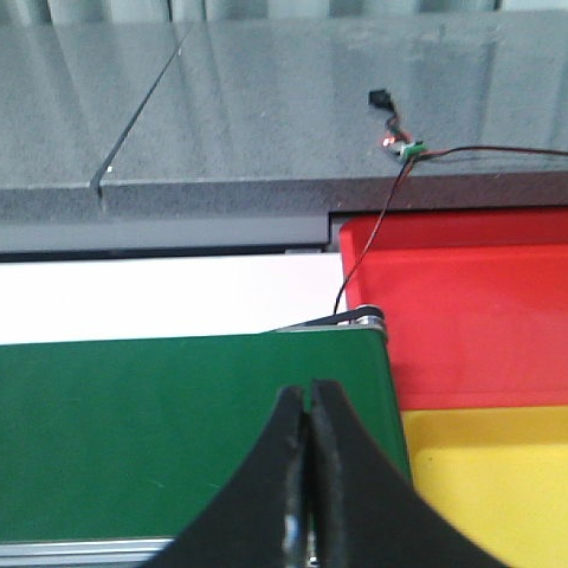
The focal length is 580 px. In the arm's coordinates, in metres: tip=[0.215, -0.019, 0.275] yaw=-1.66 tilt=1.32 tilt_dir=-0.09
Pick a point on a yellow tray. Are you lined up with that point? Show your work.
Yellow tray: at (556, 485)
Where the gripper would land if it went straight down: below the image
Offset right in the image ≈ 0.157 m
Offset up in the image ≈ 0.160 m
Image right, in the arm's axes = (cos(yaw), sin(yaw)) = (cos(-1.66), sin(-1.66)) = (-0.089, -0.996)
Image up, in the arm's axes = (-sin(yaw), cos(yaw)) = (0.996, -0.089)
Move = offset right * image right + offset up * image up = 0.157 * (-0.089, -0.996) + 0.160 * (0.996, -0.089) = (0.145, -0.171) m
New position = tip + move = (0.215, -0.019) + (0.145, -0.171) = (0.360, -0.190) m
Length of the move = sqrt(0.145^2 + (-0.171)^2) = 0.224 m
Lined up (within 0.02 m)? 0.224 >= 0.02, so no
